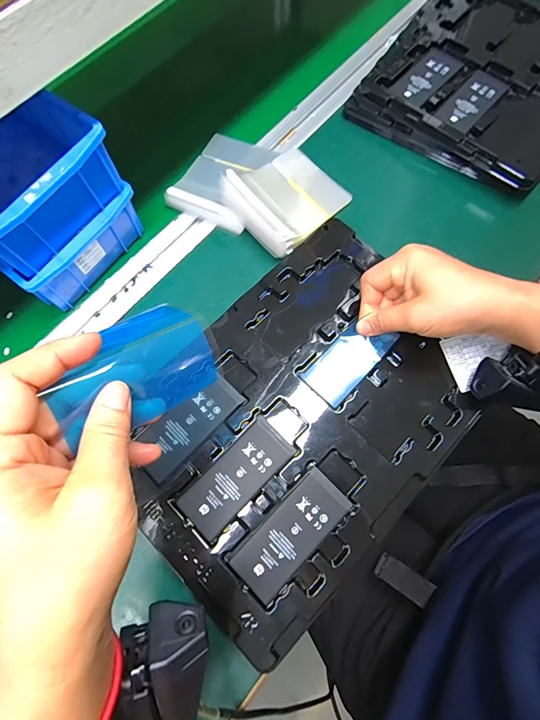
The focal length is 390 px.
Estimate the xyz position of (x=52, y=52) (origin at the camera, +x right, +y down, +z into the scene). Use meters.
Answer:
(-0.132, -0.186, 0.233)

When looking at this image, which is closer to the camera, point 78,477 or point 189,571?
point 78,477

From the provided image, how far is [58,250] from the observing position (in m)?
0.333

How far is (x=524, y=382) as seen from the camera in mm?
300

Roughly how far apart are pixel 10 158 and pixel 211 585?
421 mm

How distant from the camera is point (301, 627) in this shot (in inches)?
11.27

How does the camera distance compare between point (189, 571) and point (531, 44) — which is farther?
point (531, 44)

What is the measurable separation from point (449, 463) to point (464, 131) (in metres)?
0.375

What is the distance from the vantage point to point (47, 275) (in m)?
0.329

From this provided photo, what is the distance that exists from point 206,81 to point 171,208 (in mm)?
662

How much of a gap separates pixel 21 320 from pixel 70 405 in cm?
26.2

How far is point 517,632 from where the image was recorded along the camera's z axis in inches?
9.15

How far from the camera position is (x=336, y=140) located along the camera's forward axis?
0.443 m

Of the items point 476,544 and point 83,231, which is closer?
point 83,231

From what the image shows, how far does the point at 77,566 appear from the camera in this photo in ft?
0.462

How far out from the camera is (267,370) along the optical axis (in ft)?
1.121

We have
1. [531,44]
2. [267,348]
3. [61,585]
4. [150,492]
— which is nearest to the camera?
[61,585]

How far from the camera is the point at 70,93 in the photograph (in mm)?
772

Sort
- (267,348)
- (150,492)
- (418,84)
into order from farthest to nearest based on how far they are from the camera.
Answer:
(418,84)
(267,348)
(150,492)

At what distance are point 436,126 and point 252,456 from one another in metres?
0.398

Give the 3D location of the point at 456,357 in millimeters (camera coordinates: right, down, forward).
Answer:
(168, -2, 347)

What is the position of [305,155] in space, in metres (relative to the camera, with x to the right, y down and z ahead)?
(0.040, -0.227, 0.428)

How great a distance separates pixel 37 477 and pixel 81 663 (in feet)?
0.239
